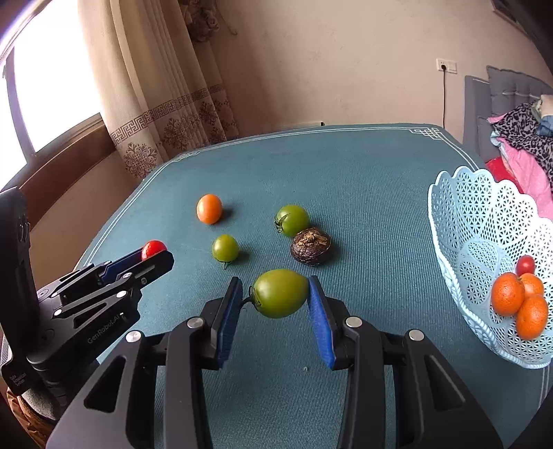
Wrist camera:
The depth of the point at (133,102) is 0.487m.
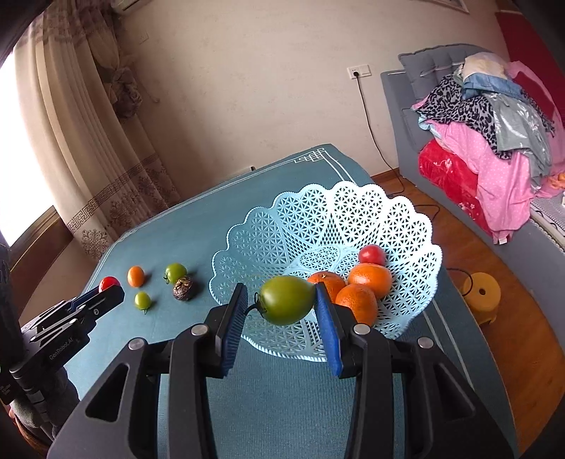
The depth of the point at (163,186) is 1.352m.
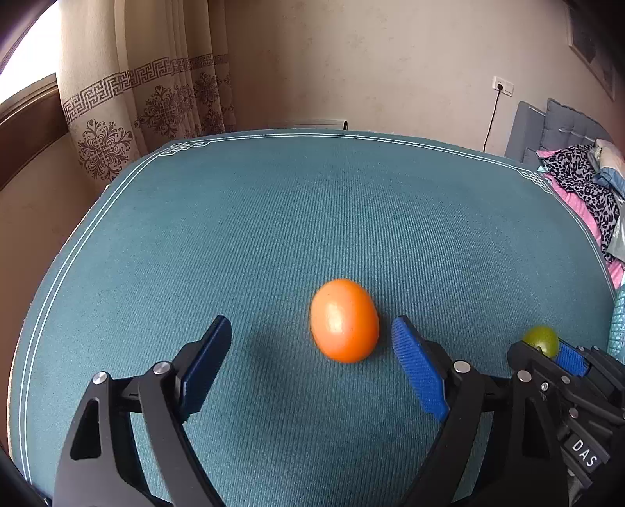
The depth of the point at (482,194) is 0.237m.
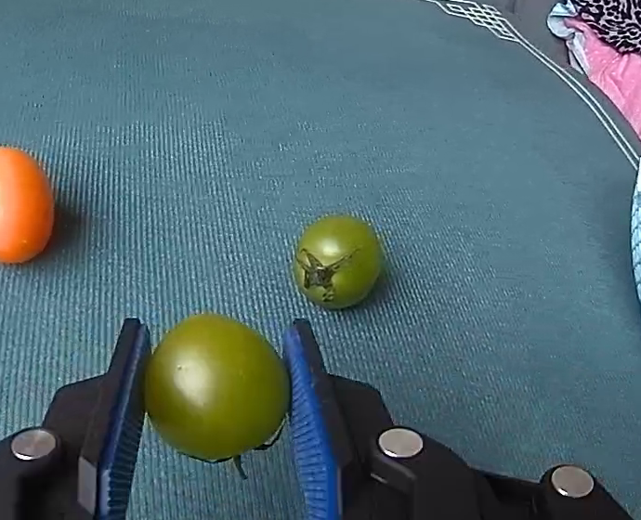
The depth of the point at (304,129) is 0.298m.
